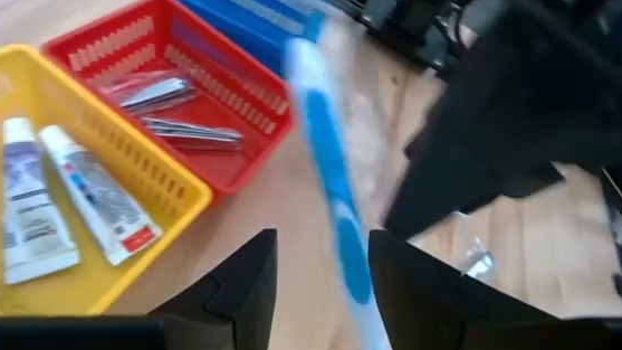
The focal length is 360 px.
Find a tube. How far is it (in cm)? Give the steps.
Pixel: (124, 228)
Edge pixels: (40, 139), (139, 250)
Size in the image = √((139 − 40)² + (250 − 139)²) = 149 px
True size ≈ 9.6 cm
Depth = focal length × true size / size in the image = 360 × 9.6 / 149 = 23.2 cm
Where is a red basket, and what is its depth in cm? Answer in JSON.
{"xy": [151, 37], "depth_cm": 29.6}
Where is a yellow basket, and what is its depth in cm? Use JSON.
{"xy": [7, 85], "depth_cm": 22.1}
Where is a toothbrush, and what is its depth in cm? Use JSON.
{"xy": [323, 96], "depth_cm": 11.5}
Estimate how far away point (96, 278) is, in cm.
22.0
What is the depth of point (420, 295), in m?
0.072
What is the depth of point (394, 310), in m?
0.086
